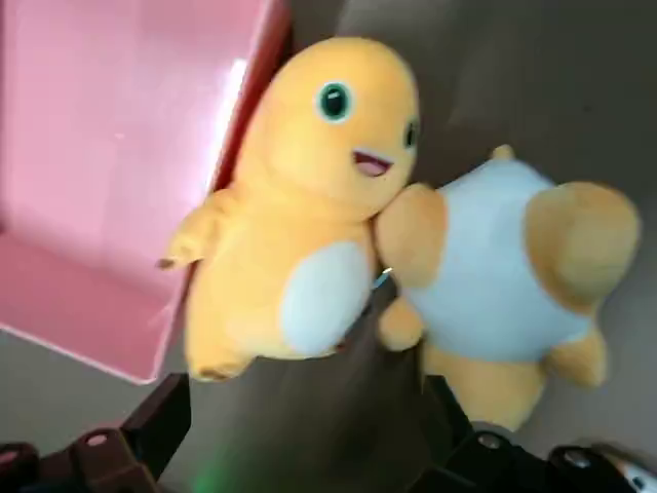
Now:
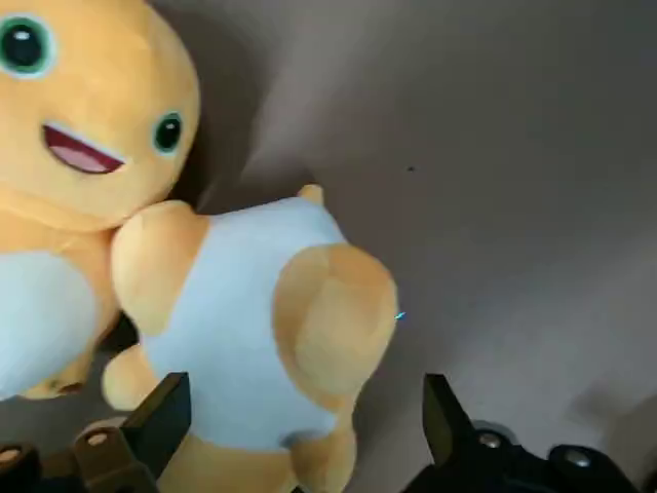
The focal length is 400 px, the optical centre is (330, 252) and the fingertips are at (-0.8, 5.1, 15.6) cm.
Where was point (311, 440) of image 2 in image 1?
[569, 344]
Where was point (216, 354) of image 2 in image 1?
[481, 289]
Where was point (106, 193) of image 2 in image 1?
[381, 189]
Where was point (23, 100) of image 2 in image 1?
[338, 137]
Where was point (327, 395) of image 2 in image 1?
[580, 306]
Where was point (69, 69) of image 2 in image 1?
[361, 108]
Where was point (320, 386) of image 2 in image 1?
[575, 300]
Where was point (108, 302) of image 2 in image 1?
[375, 270]
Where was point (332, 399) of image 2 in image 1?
[584, 308]
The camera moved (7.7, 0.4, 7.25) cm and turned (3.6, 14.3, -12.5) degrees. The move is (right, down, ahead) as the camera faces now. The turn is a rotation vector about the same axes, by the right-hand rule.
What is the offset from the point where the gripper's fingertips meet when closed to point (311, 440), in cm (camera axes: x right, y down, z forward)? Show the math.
In image 1: (569, 344)
Lens distortion: small
Without the rotation = (569, 344) rotated by (-3.6, -14.3, 12.5) degrees = (428, 396)
Parallax in x = 428 - 311 = 117 px
Pixels from centre = 428 - 330 = 98 px
Depth = (focal length · move right - pixels from centre · move ahead) / parallax = (400 · 7.7 - 98 · 7.25) / 117 = (3080 - 710.5) / 117 = 2369.5 / 117 = 20.3 cm
Right of the camera = (x - centre x) · depth / focal length = (311 - 330) · 20.3 / 400 = -1.0 cm
Down from the camera = (y - centre y) · depth / focal length = (440 - 252) · 20.3 / 400 = 9.5 cm
From the fingertips = (right, down, depth) - fingertips = (-1.0, 9.5, 20.3) - (-0.8, 5.1, 15.6) = (-0.2, 4.4, 4.7) cm
Between the fingers? no
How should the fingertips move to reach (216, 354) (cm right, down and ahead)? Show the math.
In image 1: (481, 289)
Lens distortion: small
Without the rotation = (481, 289) rotated by (-3.6, -14.3, 12.5) degrees = (363, 332)
Parallax in x = 363 - 216 = 147 px
Pixels from centre = 363 - 330 = 33 px
Depth = (focal length · move right - pixels from centre · move ahead) / parallax = (400 · 7.7 - 33 · 7.25) / 147 = (3080 - 239.25) / 147 = 2840.75 / 147 = 19.3 cm
Right of the camera = (x - centre x) · depth / focal length = (216 - 330) · 19.3 / 400 = -5.5 cm
Down from the camera = (y - centre y) · depth / focal length = (354 - 252) · 19.3 / 400 = 4.9 cm
From the fingertips = (right, down, depth) - fingertips = (-5.5, 4.9, 19.3) - (-0.8, 5.1, 15.6) = (-4.7, -0.2, 3.7) cm
Between the fingers? no
